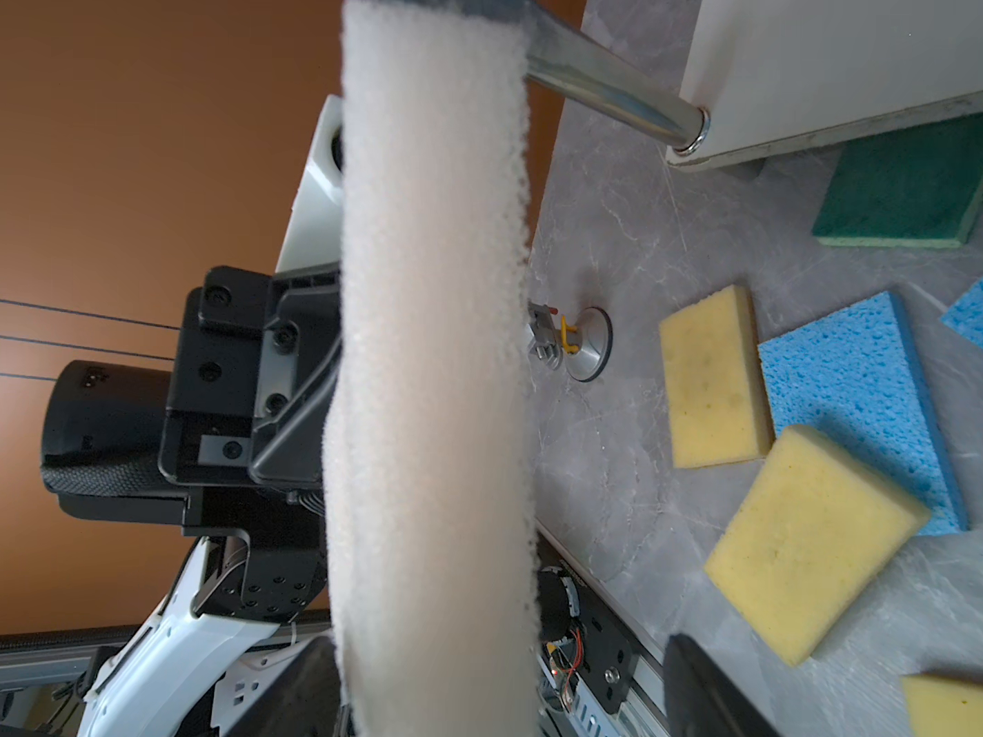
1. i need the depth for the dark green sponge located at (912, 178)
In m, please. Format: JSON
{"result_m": 0.242}
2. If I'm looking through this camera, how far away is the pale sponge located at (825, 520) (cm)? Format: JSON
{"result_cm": 24.7}
